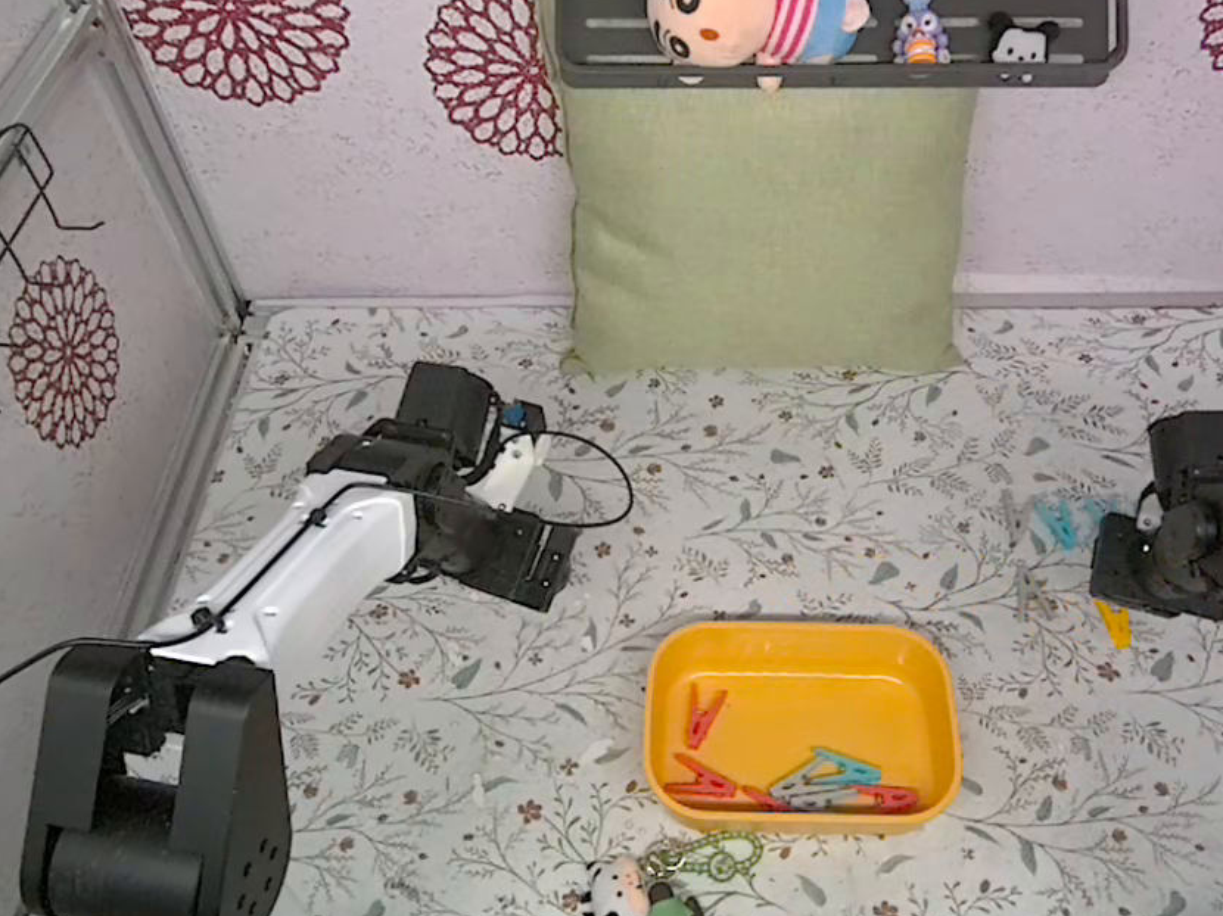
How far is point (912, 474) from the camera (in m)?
1.097
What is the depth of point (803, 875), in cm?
84.8
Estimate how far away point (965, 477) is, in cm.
109.7
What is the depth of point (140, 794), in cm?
48.6
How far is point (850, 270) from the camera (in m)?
1.048
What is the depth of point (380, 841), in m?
0.865
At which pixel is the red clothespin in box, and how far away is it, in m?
(700, 719), 0.919 m
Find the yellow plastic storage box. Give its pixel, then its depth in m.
(886, 694), 0.935 m
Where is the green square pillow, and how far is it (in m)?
(715, 229), 1.025 m
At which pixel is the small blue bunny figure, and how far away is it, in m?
(921, 40), 0.917 m
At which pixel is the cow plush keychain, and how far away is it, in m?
(613, 896), 0.815 m
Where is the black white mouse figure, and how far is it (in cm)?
(1010, 43), 93.6 cm
